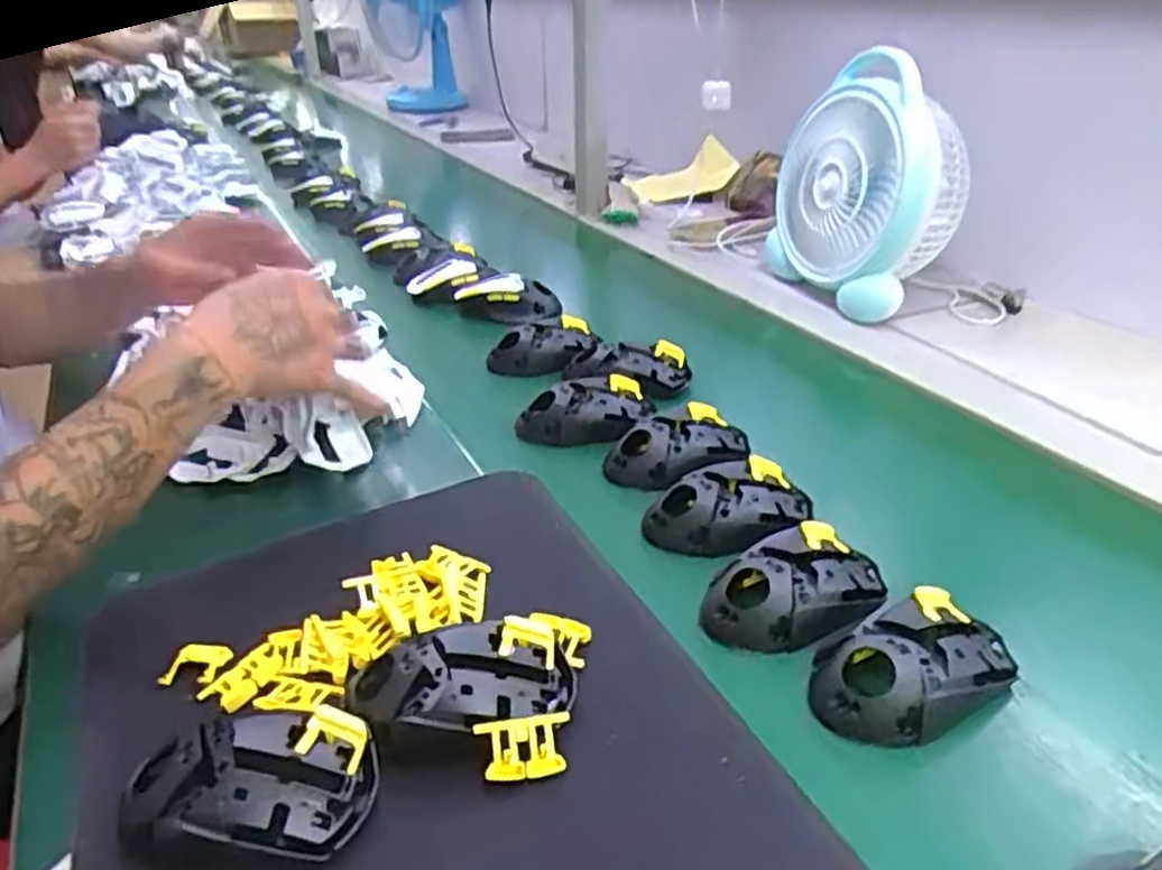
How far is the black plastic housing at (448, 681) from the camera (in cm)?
40.2
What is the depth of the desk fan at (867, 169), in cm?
88.0
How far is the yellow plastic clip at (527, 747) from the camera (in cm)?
37.8
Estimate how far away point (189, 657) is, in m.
0.437
